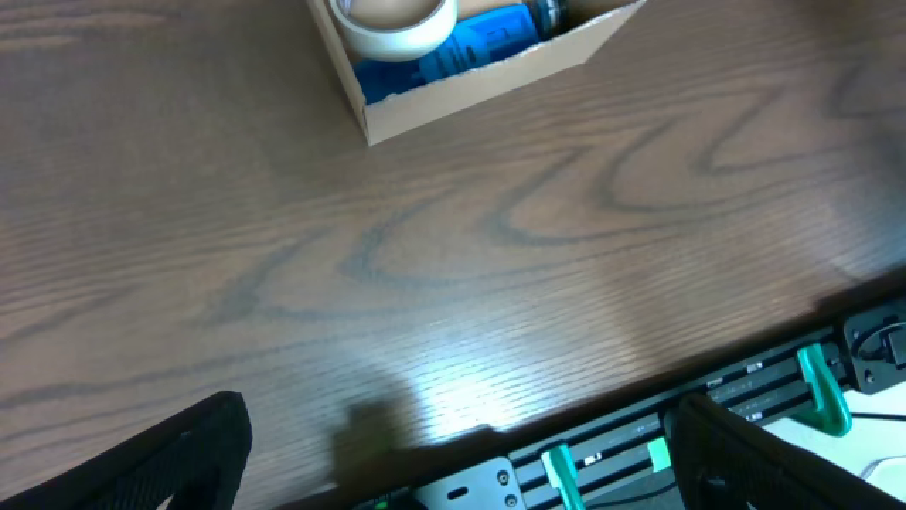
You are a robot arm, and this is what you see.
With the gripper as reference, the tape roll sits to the left.
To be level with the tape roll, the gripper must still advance 0.276m.
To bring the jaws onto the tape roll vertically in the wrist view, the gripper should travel 0.065m up.
